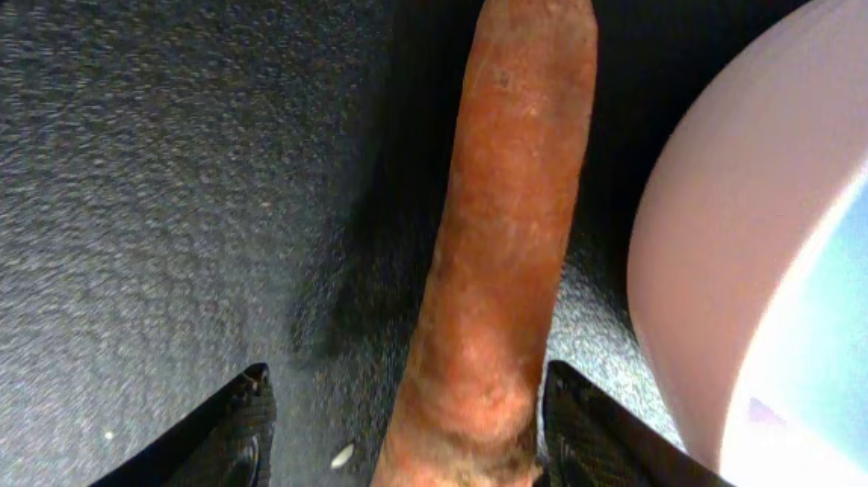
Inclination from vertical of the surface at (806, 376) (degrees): 77
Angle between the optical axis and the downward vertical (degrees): 26
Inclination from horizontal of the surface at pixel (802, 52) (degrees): 77
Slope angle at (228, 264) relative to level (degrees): 0
